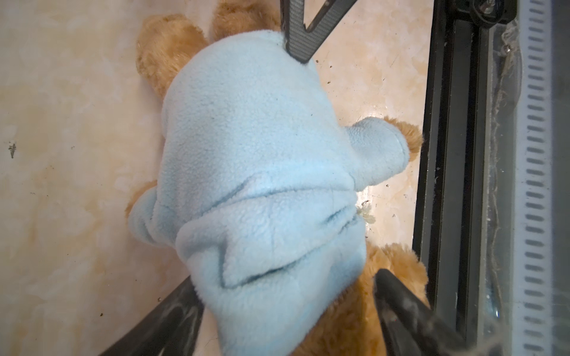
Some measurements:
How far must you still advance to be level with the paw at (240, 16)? 0.158 m along the approach axis.
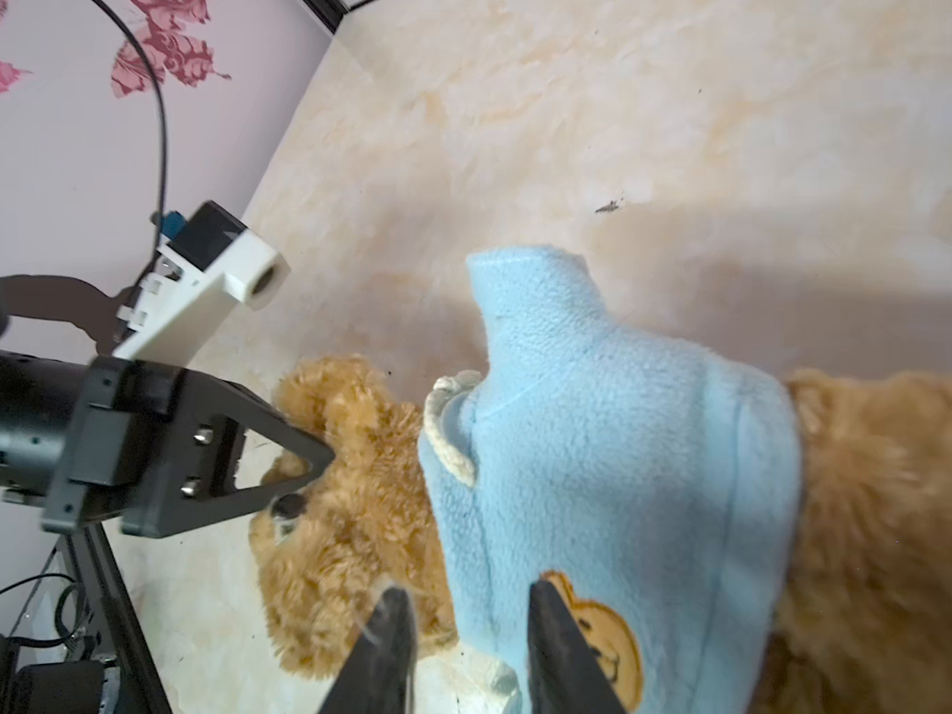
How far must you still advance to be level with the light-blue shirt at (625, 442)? 0.032 m along the approach axis.
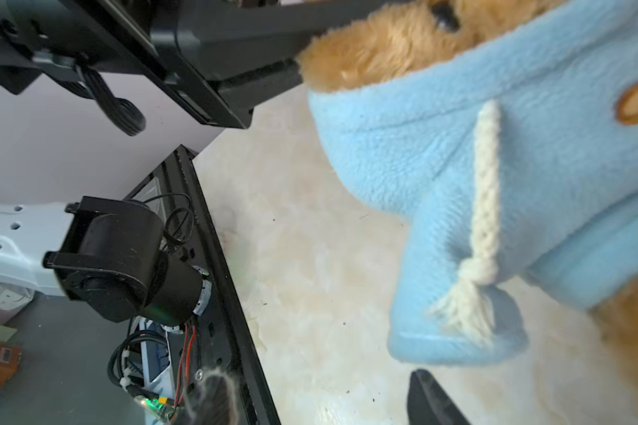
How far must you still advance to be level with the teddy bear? 0.030 m along the approach axis.
